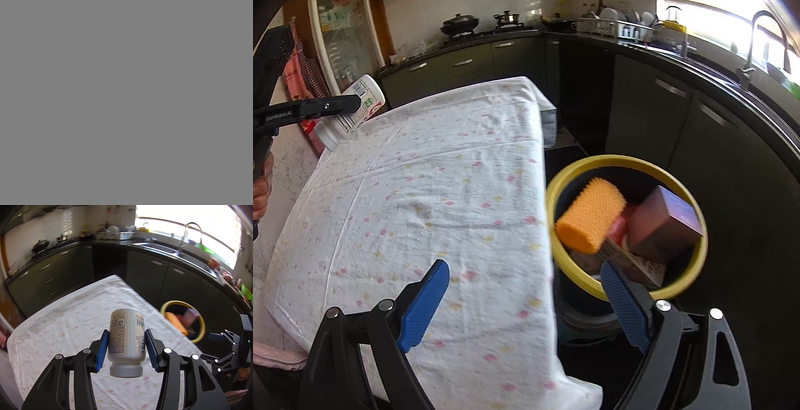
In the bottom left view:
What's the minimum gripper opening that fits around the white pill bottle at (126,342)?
1.6 inches.
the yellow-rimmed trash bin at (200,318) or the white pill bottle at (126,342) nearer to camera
The white pill bottle.
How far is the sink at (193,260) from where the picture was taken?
28.8 inches.
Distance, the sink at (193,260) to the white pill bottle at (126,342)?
42.8 inches.
